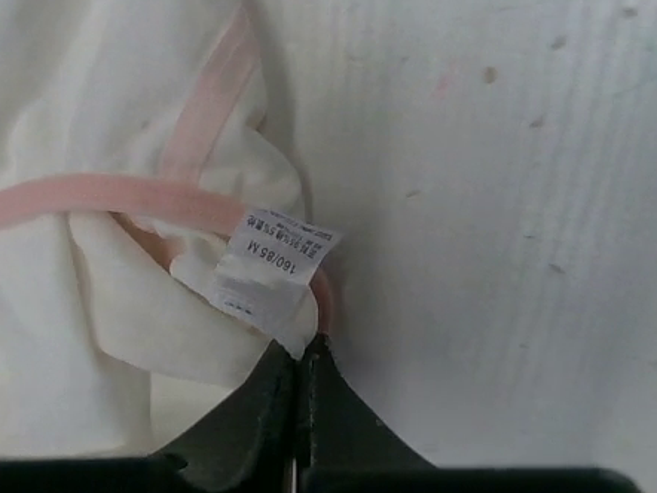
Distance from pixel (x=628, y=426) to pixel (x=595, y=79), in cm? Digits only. 8.9
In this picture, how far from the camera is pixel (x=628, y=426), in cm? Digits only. 14.8
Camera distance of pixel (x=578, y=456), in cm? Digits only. 15.3
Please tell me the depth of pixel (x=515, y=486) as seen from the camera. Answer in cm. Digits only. 3.3
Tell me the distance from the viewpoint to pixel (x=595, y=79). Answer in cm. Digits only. 12.7
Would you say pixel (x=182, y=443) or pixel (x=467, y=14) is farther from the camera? pixel (x=467, y=14)
